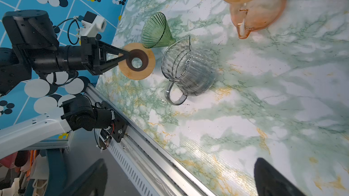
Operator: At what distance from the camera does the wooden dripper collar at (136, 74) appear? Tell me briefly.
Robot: Depth: 412 millimetres.
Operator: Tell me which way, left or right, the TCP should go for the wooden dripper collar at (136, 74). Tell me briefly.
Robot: Left, that's it.
